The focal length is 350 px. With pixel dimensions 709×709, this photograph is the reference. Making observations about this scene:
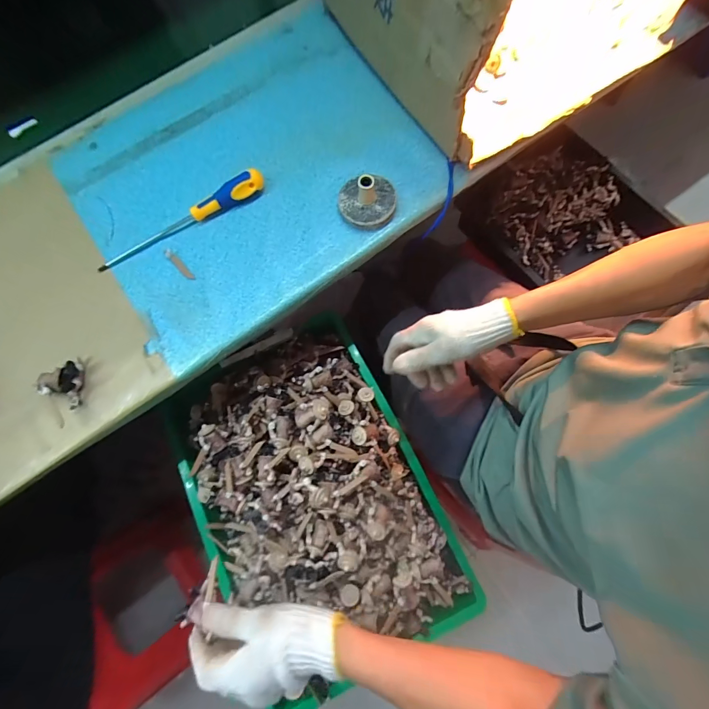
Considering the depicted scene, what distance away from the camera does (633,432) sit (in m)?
0.26

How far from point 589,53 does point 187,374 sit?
0.87 m

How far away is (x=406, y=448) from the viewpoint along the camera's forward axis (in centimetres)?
59.9

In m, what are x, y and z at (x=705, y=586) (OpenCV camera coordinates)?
(0.184, 0.122, 0.185)

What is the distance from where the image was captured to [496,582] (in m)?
1.03

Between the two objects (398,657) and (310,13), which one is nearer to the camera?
(398,657)

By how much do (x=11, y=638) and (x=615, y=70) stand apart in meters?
1.47

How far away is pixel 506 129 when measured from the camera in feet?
2.42

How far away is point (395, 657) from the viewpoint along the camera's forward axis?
0.35m

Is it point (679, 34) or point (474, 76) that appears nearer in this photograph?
point (474, 76)

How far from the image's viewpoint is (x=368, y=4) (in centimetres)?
46.1

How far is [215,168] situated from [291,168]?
0.352 ft

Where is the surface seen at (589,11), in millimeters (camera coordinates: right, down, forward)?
(363, -530, 545)

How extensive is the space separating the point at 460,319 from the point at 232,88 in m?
0.50

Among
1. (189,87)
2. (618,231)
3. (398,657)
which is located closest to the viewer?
(398,657)

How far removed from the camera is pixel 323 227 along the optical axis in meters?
0.49

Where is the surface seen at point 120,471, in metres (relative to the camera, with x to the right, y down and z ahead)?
(-0.666, 0.332, 1.004)

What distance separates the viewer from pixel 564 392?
0.39 meters

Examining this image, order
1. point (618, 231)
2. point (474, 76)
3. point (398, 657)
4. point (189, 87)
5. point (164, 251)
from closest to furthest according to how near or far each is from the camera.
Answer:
point (398, 657), point (474, 76), point (164, 251), point (189, 87), point (618, 231)

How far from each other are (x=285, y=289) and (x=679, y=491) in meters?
0.42

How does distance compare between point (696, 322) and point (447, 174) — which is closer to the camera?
point (696, 322)

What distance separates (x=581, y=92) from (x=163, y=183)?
2.653ft

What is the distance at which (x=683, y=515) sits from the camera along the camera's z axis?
0.670 feet
